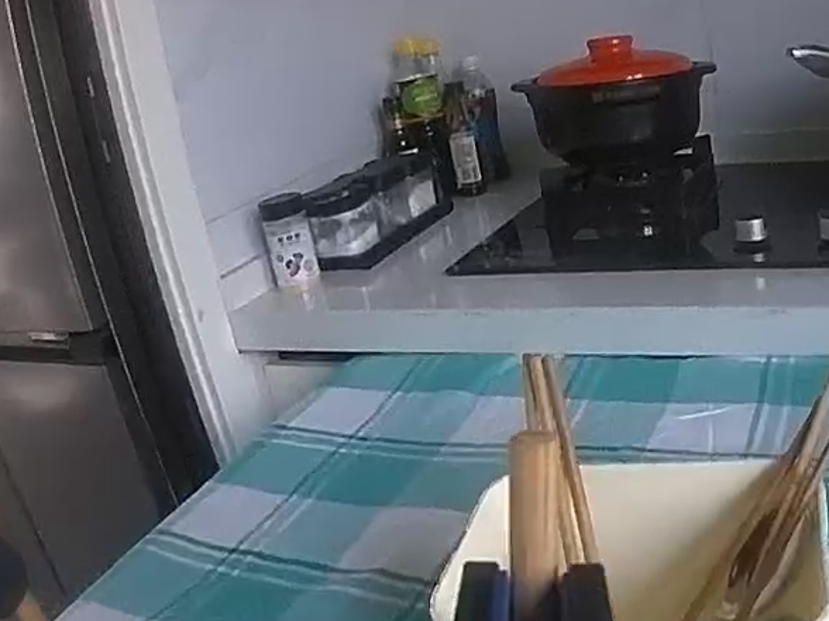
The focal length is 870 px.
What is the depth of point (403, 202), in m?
1.13
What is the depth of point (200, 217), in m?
0.93
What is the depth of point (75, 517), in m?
1.22
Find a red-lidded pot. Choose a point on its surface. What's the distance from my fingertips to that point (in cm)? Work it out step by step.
Where the fingertips would meet: at (534, 595), depth ≈ 12.9 cm
Red-lidded pot: at (608, 109), depth ≈ 95.0 cm
Ahead = object depth − fingertip depth = 95.0 − 12.9 = 82.1 cm
Right of the fingertips ≈ 9.0 cm
Down from the fingertips ≈ -31.7 cm
Straight-line distance = √(ahead² + right² + down²) = √(82.1² + 9.0² + (-31.7)²) = 88.5 cm
